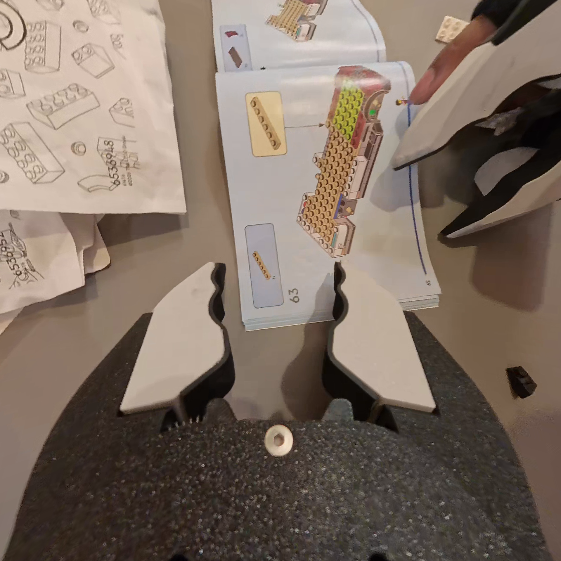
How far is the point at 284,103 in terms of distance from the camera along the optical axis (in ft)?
0.48

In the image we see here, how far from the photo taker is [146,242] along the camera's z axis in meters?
0.16

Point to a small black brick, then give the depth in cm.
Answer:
(520, 381), 13.9 cm

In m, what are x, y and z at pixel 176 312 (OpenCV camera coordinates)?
(-0.040, 0.012, 0.089)

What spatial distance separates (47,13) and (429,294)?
273 mm

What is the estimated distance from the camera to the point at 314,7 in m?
0.20

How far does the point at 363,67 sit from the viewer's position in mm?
154

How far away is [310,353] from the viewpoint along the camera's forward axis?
14.5cm

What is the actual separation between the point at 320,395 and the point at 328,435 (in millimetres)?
97

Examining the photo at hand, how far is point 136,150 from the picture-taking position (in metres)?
0.14

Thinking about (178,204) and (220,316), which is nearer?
(220,316)

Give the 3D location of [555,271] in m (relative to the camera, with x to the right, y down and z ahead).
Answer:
(0.190, -0.006, 0.162)

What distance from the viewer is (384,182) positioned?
6.26 inches

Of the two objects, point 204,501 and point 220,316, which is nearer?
point 204,501

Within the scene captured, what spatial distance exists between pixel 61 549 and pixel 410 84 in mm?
236

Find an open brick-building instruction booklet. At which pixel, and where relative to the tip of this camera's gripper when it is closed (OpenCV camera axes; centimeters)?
(303, 188), offset (1.6, -5.1, 1.1)

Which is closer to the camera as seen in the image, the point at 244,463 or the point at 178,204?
the point at 244,463

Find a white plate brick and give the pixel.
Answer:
[450, 29]

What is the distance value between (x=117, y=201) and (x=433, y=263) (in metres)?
0.20

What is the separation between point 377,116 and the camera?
0.15m

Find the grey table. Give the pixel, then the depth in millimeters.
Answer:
[197, 236], 159 millimeters
